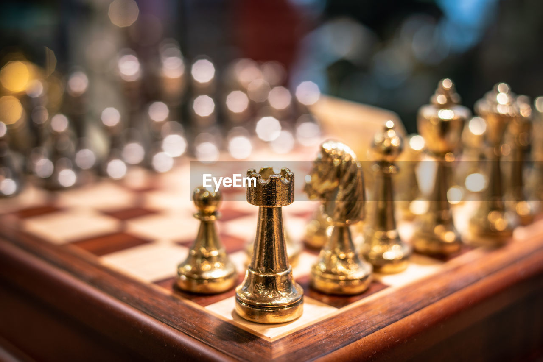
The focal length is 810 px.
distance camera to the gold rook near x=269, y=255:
0.26m
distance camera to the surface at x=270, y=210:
0.26m
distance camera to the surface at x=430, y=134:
0.31m
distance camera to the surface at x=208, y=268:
0.28m
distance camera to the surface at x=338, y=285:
0.28m
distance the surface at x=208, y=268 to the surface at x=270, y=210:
0.04m
